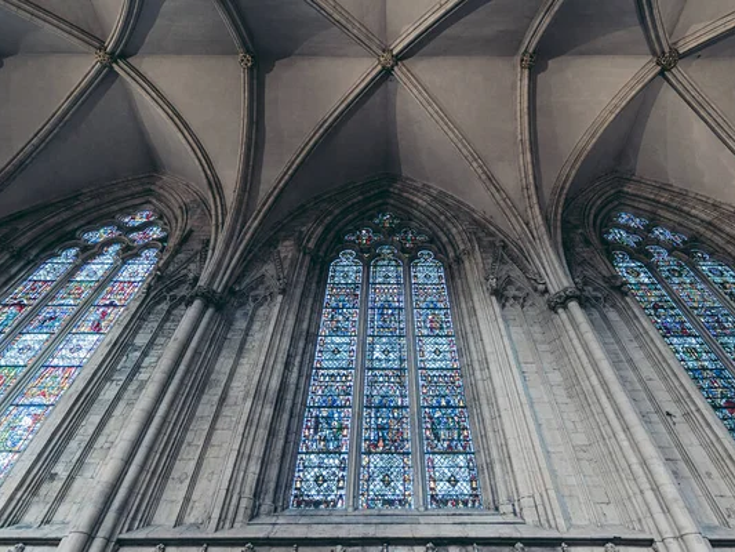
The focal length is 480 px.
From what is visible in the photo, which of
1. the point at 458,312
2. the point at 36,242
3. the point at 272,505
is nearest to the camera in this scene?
the point at 272,505

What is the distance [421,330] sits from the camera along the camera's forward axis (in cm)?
894

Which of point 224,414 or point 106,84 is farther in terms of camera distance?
point 106,84

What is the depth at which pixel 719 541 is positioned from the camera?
17.2 ft

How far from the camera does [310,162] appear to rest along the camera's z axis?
11.9 metres

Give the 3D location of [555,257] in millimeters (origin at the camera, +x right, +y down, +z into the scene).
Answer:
(3646, -361, 9254)

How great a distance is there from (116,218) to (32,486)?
7175 mm

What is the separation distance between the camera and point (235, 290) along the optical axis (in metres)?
9.43

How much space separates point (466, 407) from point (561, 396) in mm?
1433

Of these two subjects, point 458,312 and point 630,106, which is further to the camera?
point 630,106

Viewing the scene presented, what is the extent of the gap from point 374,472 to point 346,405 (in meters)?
1.25

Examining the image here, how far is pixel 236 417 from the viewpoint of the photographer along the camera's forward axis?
23.0 feet

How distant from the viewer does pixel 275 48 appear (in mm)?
11201

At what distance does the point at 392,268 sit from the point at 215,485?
19.3 ft

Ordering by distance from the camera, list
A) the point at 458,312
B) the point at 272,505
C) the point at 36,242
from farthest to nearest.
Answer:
1. the point at 36,242
2. the point at 458,312
3. the point at 272,505

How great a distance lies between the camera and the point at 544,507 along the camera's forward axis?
19.0 ft

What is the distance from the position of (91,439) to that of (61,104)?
8.24 m

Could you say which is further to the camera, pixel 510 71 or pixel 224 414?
pixel 510 71

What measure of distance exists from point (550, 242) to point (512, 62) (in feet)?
14.6

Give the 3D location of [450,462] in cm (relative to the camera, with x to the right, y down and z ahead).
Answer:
(117, 263, 678)

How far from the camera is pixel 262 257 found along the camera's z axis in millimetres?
10463

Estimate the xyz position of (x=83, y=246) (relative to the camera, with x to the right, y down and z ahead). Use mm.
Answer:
(-6307, -659, 11023)

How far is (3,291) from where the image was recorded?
9.61 m
